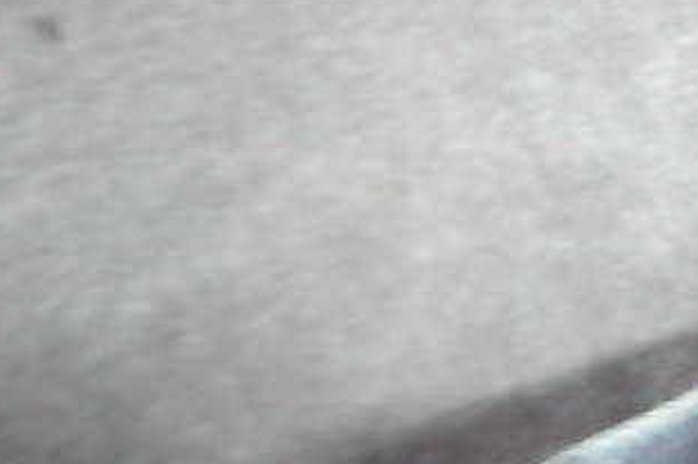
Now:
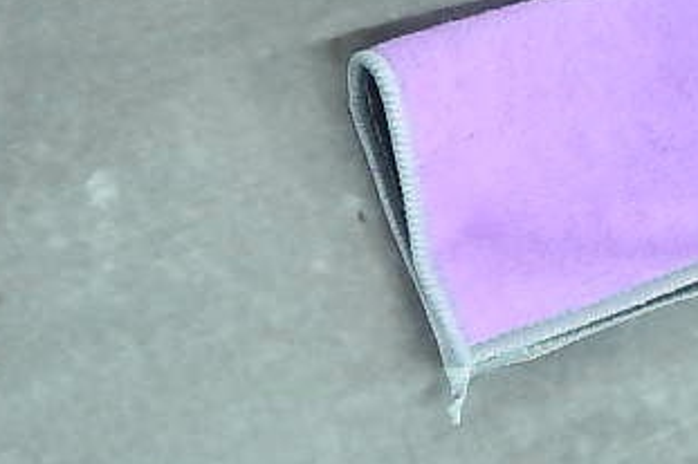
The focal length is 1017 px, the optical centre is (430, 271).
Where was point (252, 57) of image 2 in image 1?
out of view
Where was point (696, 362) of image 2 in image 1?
out of view
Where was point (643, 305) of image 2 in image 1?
out of view
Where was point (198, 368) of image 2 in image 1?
out of view
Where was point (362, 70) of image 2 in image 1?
out of view
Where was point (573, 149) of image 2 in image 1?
out of view
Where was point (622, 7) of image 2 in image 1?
out of view
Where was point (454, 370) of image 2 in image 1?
out of view
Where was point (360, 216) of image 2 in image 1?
out of view
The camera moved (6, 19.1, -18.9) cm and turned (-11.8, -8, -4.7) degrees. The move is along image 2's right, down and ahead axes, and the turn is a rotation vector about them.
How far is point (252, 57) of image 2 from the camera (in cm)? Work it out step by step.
In image 1: out of view, so can't triangulate
Depth by eye ~ 32.4 cm
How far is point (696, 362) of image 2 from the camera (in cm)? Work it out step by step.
In image 1: out of view, so can't triangulate
Depth by eye ~ 37.4 cm
